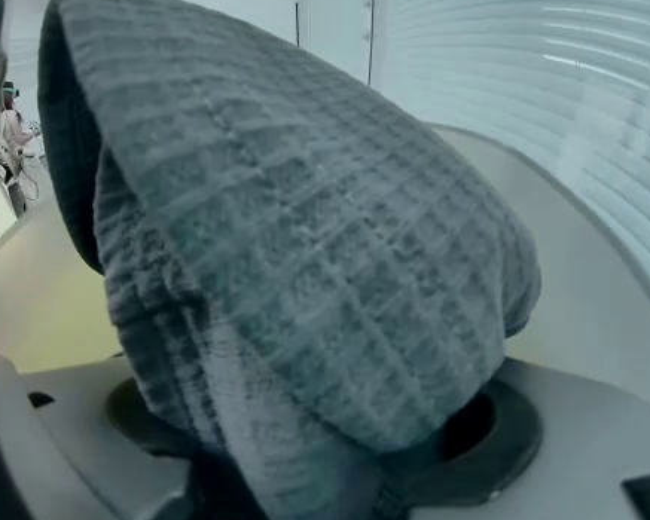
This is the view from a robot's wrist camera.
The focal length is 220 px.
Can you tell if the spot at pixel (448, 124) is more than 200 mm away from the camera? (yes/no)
Yes
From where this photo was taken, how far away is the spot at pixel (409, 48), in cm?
Its depth is about 35.8 cm.
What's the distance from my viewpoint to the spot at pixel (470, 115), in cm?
It's 28.9 cm away.
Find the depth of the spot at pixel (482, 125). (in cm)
Approximately 27.5 cm.
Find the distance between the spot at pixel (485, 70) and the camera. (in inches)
Approximately 8.9 in.
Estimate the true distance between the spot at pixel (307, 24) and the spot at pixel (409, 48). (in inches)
Just about 54.5 in.
